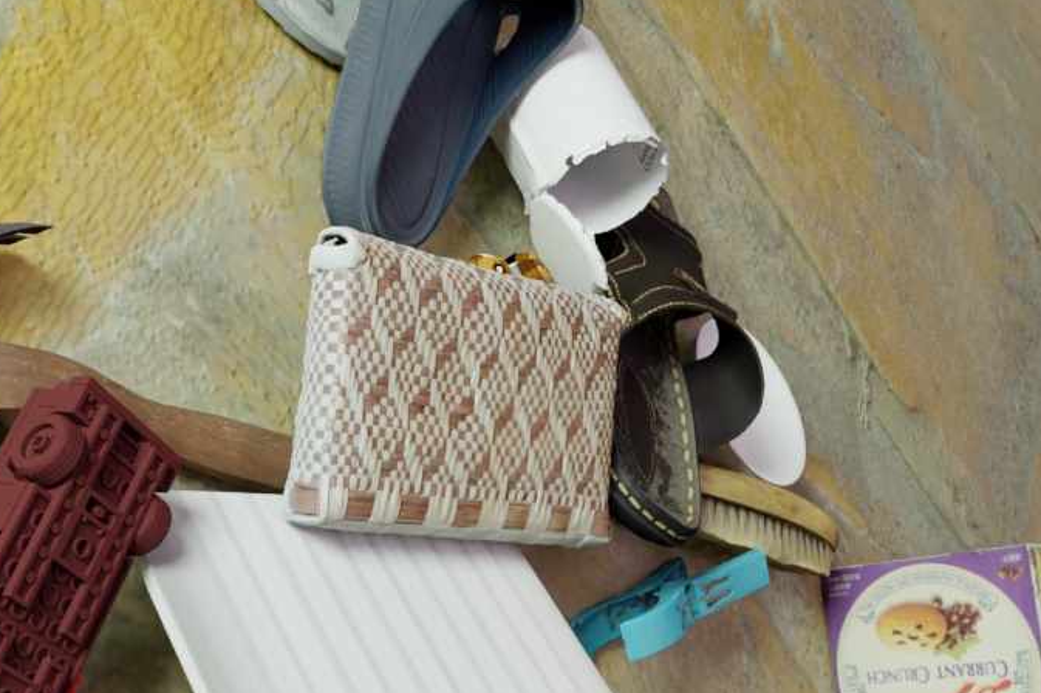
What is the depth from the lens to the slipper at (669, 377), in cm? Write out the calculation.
Edge pixels: (662, 191), (681, 545)
Physical span across the view ≈ 19.5 cm
Apparent span = √((681 − 662)² + (545 − 191)²) = 355 px
Focal length ≈ 1420 px
Distance = focal length × physical span ÷ apparent span = 1420 × 19.5 ÷ 355 = 78.0 cm
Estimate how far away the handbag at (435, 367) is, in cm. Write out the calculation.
Edge pixels: (301, 385), (616, 385)
Physical span across the view ≈ 14.1 cm
Apparent span = 616 − 301 = 315 px
Distance = focal length × physical span ÷ apparent span = 1420 × 14.1 ÷ 315 = 63.6 cm
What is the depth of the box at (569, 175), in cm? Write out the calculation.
Edge pixels: (581, 27), (598, 292)
Physical span across the view ≈ 14.0 cm
Apparent span = √((598 − 581)² + (292 − 27)²) = 266 px
Distance = focal length × physical span ÷ apparent span = 1420 × 14.0 ÷ 266 = 74.7 cm
